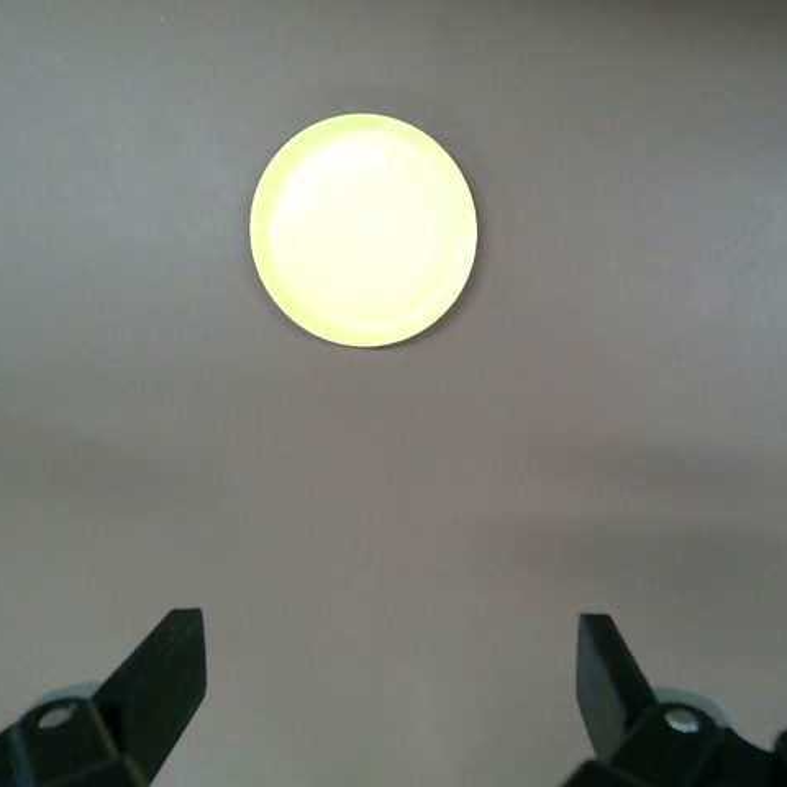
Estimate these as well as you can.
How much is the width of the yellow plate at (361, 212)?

185 millimetres, roughly.

